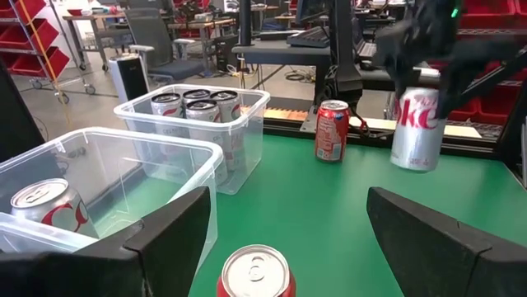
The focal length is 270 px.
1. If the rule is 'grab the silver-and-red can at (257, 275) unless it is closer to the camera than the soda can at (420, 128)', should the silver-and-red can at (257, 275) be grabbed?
no
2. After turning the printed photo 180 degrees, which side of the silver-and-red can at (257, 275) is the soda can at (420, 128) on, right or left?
left
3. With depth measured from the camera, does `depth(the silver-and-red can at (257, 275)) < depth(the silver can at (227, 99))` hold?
yes
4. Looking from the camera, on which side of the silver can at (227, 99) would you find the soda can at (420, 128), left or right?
right
